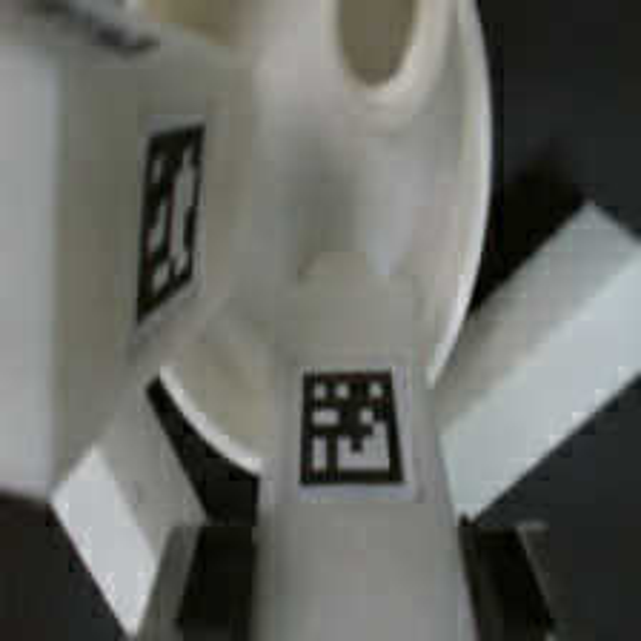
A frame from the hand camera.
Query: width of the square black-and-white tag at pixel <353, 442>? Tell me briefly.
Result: About 0.8 in.
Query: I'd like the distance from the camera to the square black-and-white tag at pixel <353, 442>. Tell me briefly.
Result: The depth is 3.2 in.
